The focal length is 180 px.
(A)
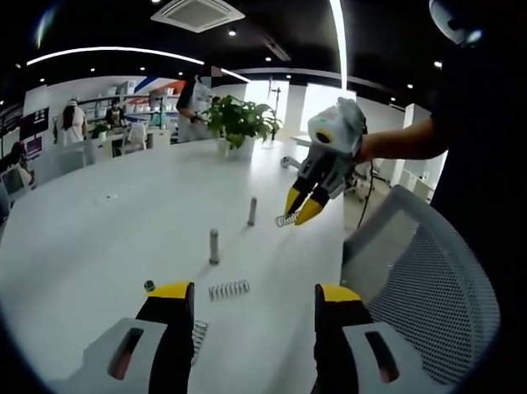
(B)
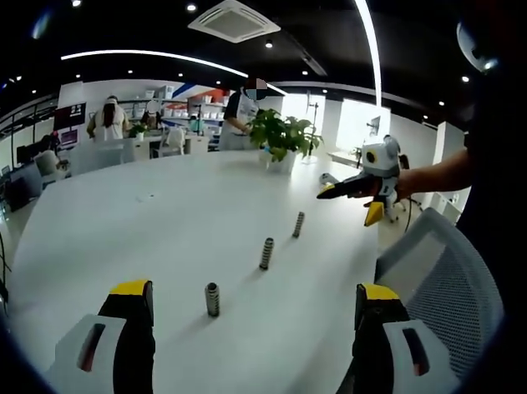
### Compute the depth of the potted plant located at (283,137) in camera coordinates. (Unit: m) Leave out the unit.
0.840

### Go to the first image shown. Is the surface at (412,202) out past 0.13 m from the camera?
Yes

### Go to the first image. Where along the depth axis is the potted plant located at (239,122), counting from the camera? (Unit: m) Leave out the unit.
0.790

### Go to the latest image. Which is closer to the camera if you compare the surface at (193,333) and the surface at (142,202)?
surface at (193,333)

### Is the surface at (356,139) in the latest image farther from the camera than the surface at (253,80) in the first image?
No

